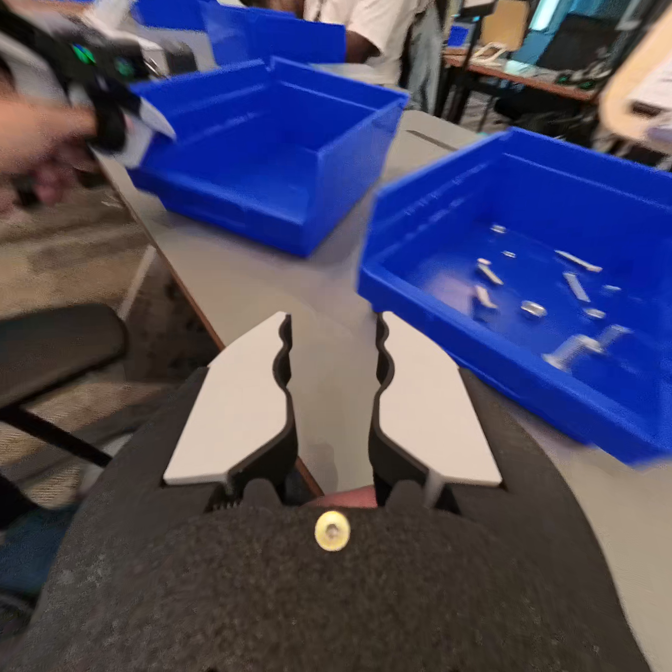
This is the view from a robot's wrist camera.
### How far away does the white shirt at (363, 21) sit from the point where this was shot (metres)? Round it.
0.89 metres

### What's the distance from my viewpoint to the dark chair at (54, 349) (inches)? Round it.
8 inches

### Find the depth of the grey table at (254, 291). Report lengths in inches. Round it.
10 inches

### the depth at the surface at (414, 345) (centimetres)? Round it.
10 centimetres

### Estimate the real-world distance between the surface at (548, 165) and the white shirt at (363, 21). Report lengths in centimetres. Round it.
98 centimetres

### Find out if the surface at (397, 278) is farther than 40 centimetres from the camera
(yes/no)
No

